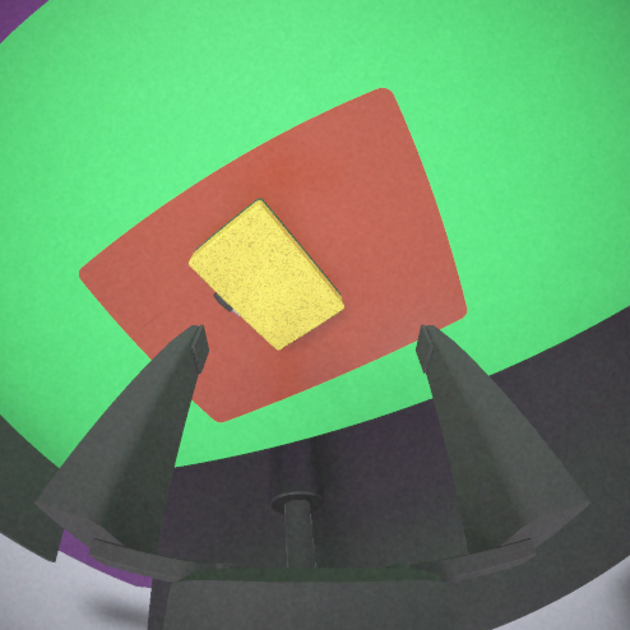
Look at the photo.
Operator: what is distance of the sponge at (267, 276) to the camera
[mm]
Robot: 267 millimeters.
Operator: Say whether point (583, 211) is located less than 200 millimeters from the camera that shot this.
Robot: No.
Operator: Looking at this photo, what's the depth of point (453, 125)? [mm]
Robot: 234 millimeters.
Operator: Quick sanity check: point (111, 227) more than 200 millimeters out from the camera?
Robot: Yes.
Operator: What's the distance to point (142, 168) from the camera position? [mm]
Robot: 230 millimeters.
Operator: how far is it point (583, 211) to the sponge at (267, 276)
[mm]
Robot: 340 millimeters.
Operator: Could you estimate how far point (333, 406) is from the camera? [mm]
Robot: 398 millimeters.
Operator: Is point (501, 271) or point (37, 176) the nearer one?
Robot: Point (37, 176).
